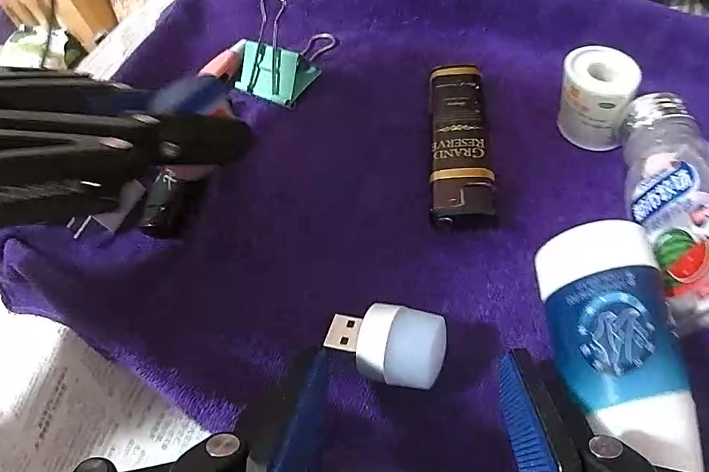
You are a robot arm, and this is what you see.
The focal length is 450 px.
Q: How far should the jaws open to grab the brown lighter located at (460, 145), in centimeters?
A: about 2.2 centimeters
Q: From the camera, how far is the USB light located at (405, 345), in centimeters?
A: about 12.1 centimeters
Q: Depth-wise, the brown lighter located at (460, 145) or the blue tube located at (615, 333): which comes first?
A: the blue tube
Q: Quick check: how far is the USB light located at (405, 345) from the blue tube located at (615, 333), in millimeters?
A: about 55 millimeters
